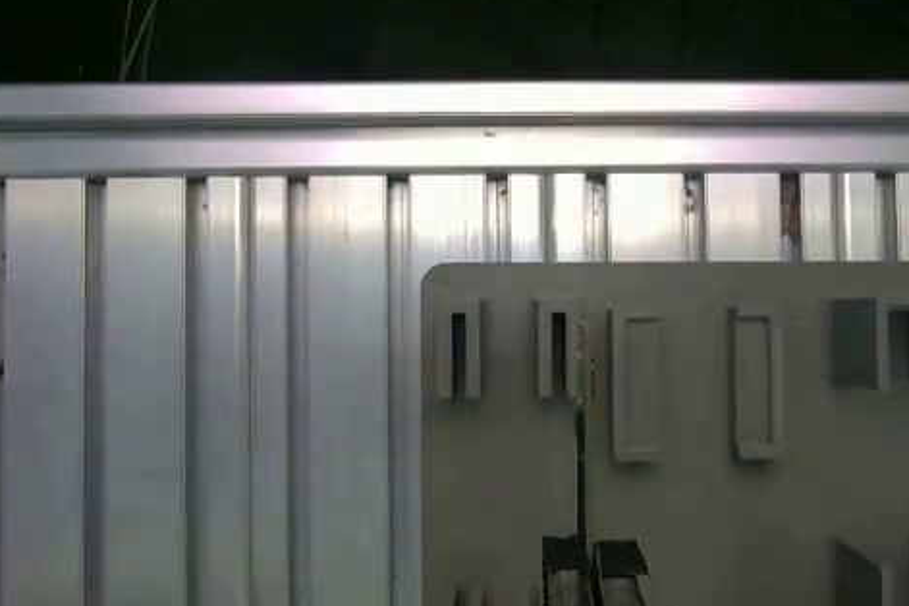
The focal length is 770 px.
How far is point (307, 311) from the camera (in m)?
0.304
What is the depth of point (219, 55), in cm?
112.4
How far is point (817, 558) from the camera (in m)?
0.297
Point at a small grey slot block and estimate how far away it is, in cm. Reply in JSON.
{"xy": [759, 386], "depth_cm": 29.1}
